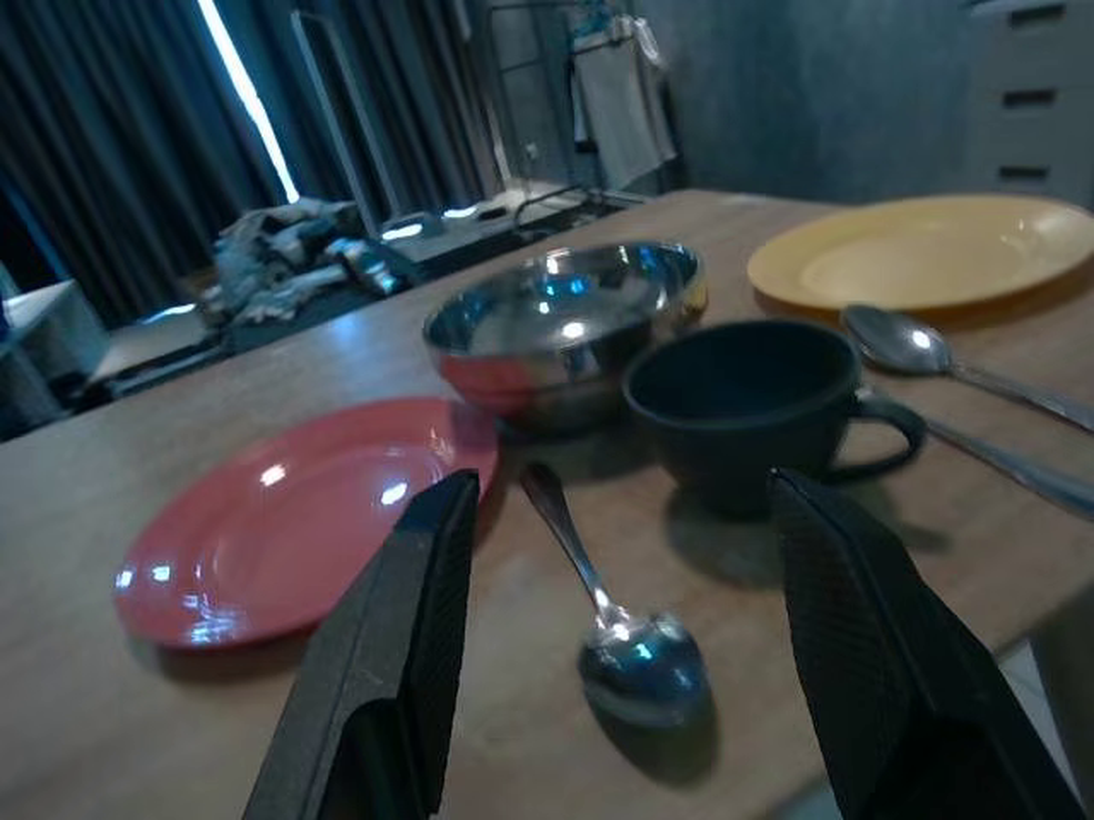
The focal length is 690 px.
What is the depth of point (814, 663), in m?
0.090
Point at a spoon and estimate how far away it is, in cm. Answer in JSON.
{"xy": [640, 665], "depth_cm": 22.1}
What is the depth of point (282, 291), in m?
1.661
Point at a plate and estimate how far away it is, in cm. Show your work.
Pixel: (245, 562)
Edges: (147, 638), (448, 402)
Span in pixels = sqrt((448 - 147)**2 + (638 - 402)**2) = 382 px
Real span ~ 20.8 cm
Distance from the camera = focal length * real span / span in pixels = 690 * 20.8 / 382 = 37.6 cm
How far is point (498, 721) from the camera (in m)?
0.244
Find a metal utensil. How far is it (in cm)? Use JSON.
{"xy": [1053, 486], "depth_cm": 27.4}
